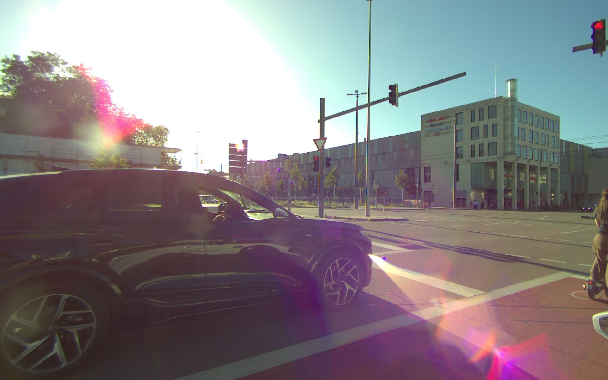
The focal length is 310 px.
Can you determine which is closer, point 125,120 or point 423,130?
point 125,120

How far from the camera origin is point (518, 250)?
8288 millimetres

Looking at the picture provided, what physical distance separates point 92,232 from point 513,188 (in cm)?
7453

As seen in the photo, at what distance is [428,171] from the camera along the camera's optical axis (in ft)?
236

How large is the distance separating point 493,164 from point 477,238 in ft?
212

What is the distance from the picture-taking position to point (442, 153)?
69381mm

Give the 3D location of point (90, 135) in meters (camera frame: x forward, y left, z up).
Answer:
(49.83, 34.57, 8.79)

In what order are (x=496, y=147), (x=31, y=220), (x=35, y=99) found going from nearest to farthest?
(x=31, y=220) → (x=35, y=99) → (x=496, y=147)

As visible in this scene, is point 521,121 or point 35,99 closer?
point 35,99

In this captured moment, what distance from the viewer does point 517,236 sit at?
36.3ft

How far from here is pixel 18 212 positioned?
8.14ft

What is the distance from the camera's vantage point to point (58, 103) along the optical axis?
45077 millimetres

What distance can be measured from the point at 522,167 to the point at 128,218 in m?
78.8

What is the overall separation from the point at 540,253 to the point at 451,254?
2522 millimetres

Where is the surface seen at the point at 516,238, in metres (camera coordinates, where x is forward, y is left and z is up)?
(10.53, -7.08, -1.49)

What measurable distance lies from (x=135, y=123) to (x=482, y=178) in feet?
238

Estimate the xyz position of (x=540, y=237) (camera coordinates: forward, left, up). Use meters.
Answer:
(10.88, -8.16, -1.51)

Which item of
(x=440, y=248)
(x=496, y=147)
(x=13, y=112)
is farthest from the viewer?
(x=496, y=147)

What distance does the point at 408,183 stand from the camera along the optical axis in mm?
71678

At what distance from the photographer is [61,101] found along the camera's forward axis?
145ft

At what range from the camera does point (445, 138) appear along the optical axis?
68.9 meters

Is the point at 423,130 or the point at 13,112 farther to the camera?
the point at 423,130

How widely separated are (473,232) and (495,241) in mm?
1924
